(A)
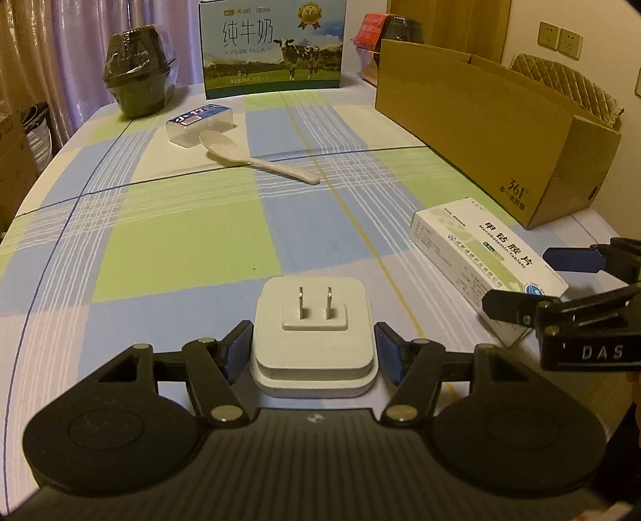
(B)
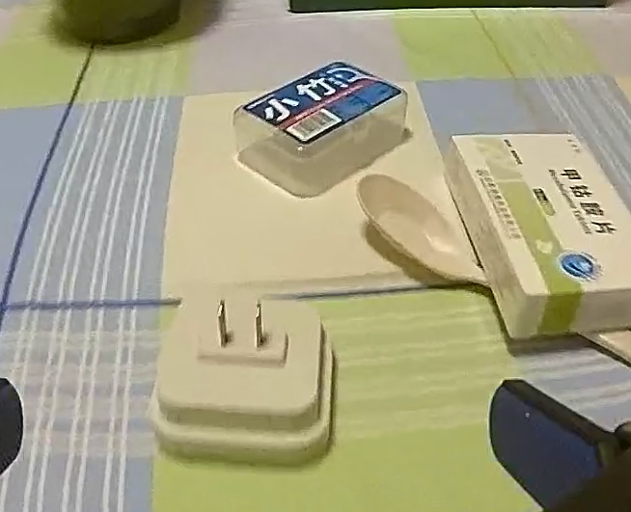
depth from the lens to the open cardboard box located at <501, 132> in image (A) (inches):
9.8
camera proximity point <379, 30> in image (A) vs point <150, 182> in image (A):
point <150, 182> in image (A)
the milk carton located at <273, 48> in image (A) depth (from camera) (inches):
18.2
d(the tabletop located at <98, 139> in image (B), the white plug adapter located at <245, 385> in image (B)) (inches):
8.5
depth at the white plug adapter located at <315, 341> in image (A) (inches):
5.2
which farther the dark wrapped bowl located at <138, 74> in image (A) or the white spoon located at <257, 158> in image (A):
dark wrapped bowl
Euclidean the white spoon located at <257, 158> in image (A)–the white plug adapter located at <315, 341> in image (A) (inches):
9.5
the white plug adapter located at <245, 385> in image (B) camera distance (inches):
9.6
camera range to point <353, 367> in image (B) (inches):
11.3
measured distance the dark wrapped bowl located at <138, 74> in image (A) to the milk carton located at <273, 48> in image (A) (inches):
9.9
